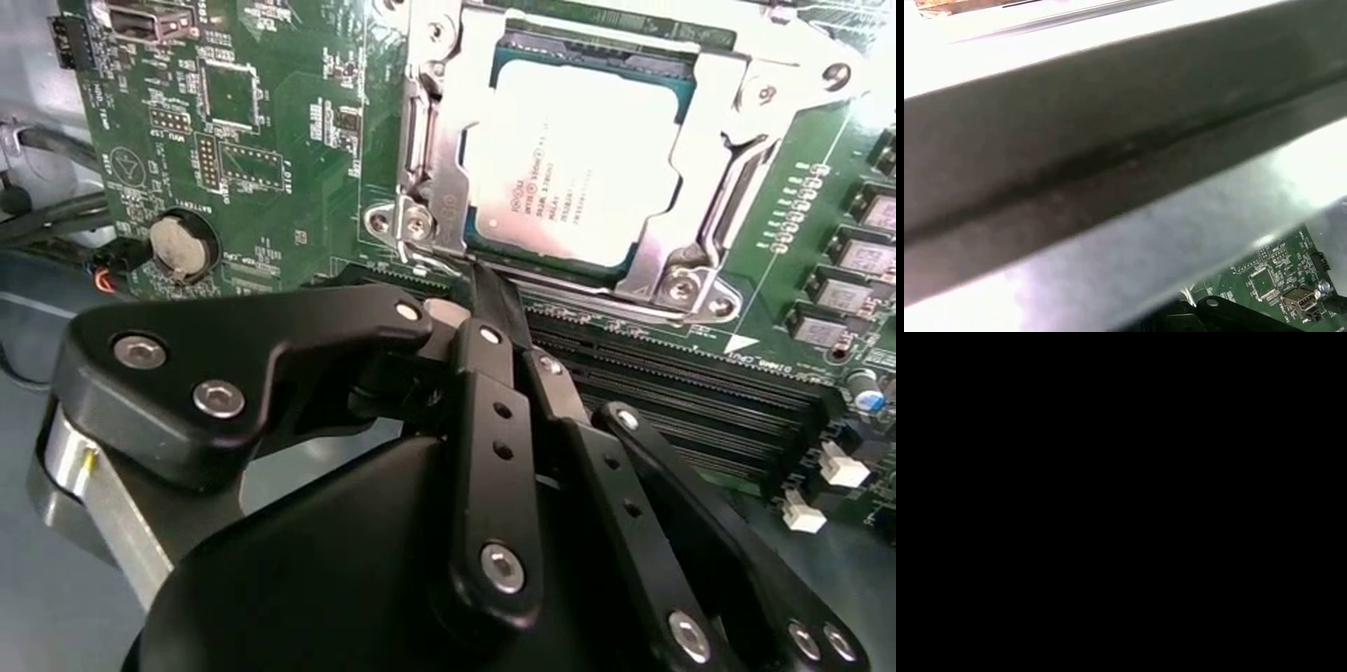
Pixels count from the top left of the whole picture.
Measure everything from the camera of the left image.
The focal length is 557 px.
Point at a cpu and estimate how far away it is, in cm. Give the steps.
Pixel: (582, 160)
Opposite edges: (478, 146), (678, 184)
Span in the image = √((678 - 478)² + (184 - 146)²) = 204 px
Actual span ≈ 4.7 cm
Depth = focal length · actual span / span in the image = 557 · 4.7 / 204 = 12.8 cm
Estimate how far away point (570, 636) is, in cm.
7.0
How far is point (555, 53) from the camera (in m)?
0.117
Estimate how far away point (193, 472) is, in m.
0.070
